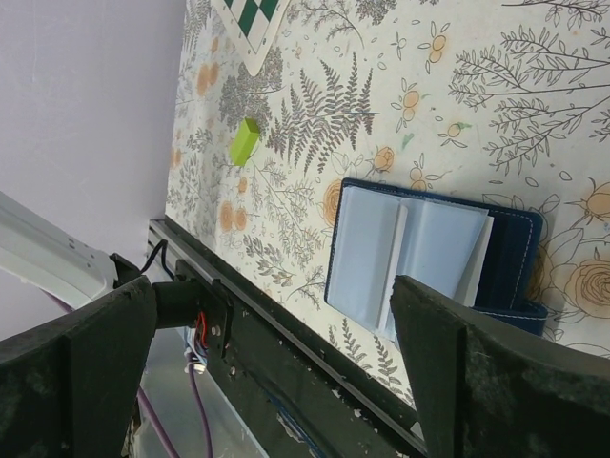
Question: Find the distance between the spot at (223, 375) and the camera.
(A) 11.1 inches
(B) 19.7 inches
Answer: B

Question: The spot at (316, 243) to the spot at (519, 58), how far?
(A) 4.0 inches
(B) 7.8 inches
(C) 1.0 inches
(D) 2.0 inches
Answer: B

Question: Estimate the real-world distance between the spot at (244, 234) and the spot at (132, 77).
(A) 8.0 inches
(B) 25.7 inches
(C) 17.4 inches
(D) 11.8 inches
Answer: C

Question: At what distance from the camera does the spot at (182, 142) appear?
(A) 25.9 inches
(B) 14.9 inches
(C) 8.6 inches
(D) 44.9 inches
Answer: A

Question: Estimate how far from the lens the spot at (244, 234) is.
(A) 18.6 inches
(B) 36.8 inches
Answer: A

